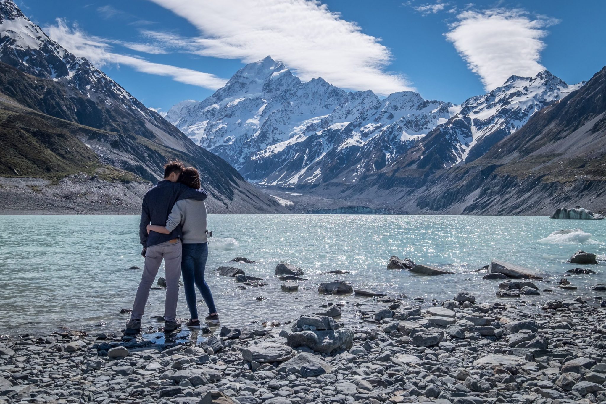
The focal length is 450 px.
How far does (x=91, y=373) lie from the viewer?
28.3 feet

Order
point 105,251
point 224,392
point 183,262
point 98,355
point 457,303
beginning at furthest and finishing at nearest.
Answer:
point 105,251 > point 457,303 > point 183,262 > point 98,355 > point 224,392

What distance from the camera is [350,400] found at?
749cm

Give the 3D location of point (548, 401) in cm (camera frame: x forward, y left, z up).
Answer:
(727, -401, -325)

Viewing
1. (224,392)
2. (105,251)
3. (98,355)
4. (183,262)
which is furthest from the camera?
(105,251)

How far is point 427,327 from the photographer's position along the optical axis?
12594 millimetres

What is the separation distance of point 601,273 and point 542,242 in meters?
30.8

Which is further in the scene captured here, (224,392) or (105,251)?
(105,251)

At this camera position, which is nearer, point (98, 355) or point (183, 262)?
point (98, 355)

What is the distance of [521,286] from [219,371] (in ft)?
55.3

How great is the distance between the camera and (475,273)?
27391 millimetres

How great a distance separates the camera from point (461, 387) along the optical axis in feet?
26.0

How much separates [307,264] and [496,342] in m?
21.6

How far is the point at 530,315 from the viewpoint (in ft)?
49.2

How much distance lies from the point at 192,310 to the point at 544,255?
35834 mm

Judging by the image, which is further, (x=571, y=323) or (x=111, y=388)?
(x=571, y=323)

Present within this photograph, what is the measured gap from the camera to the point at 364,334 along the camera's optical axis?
11.9 metres

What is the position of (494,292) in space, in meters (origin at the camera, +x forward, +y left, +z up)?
(20.28, -8.71, -4.11)

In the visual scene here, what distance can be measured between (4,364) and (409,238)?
60778 mm

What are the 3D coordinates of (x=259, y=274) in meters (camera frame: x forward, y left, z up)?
(26.59, 2.60, -4.31)

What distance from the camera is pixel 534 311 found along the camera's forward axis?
15836mm

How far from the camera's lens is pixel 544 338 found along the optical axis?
10.5m

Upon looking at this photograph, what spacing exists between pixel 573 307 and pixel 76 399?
1576 centimetres
